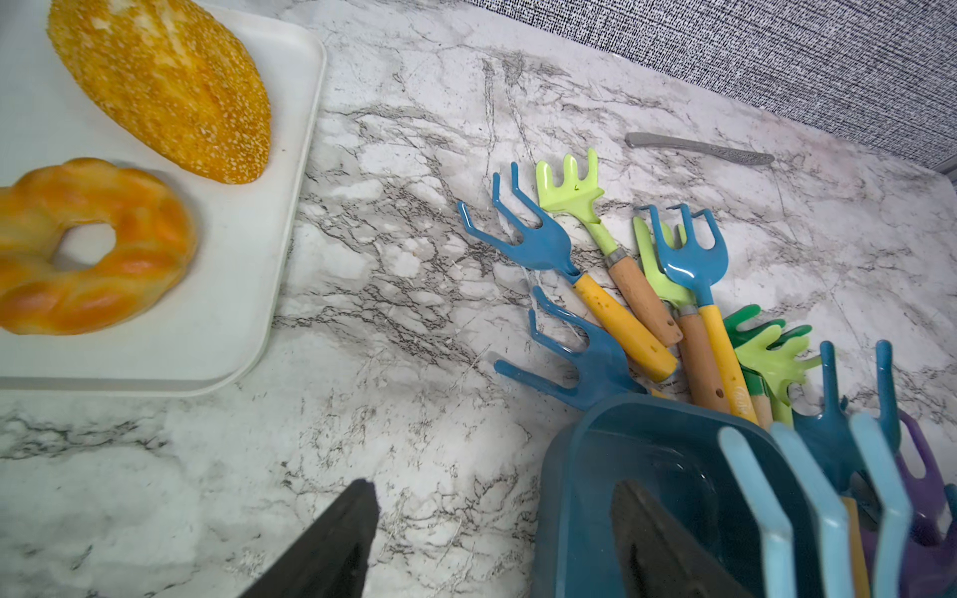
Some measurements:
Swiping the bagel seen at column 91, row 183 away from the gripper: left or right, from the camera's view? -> left
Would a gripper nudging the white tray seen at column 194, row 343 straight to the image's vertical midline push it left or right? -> right
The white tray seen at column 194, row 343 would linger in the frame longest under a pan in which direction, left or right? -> left
